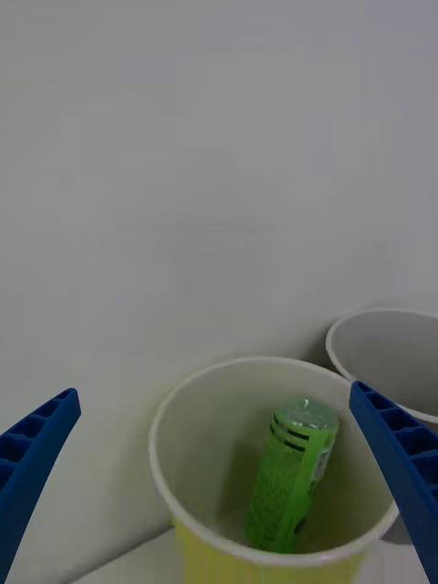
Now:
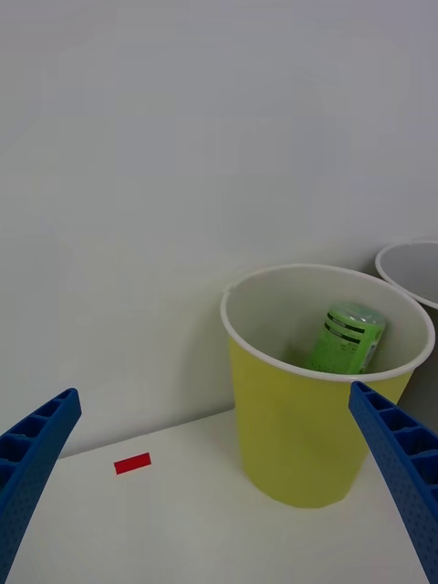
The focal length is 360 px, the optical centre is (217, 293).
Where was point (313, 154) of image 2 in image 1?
[248, 235]
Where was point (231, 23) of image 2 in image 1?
[133, 100]
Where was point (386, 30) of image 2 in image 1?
[314, 101]
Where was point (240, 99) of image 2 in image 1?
[154, 184]
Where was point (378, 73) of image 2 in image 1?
[310, 144]
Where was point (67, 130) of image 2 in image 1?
out of view
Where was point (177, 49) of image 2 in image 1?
[65, 135]
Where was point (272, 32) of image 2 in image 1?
[186, 108]
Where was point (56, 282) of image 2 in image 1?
out of view
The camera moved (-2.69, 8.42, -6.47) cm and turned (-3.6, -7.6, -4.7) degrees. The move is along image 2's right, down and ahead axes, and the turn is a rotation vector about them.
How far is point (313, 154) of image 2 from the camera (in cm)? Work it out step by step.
In image 1: (248, 235)
Lens distortion: small
Corrected for the turn = (248, 235) rotated by (3.6, 7.6, 4.7) degrees = (303, 215)
Parallax in y = 215 − 154 = 61 px
Pixels from centre = 215 − 293 = -78 px
Depth = (focal length × move down − pixels from centre × move ahead) / parallax = (360 × 8.42 − (-78) × (-6.47)) / 61 = (3031.2 − 504.66) / 61 = 2526.54 / 61 = 41.4 cm
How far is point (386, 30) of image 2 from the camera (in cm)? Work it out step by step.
In image 1: (314, 101)
Lens distortion: small
Corrected for the turn = (314, 101) rotated by (3.6, 7.6, 4.7) degrees = (390, 72)
Parallax in y = 72 − 30 = 42 px
Pixels from centre = 72 − 293 = -221 px
Depth = (focal length × move down − pixels from centre × move ahead) / parallax = (360 × 8.42 − (-221) × (-6.47)) / 42 = (3031.2 − 1429.87) / 42 = 1601.33 / 42 = 38.1 cm
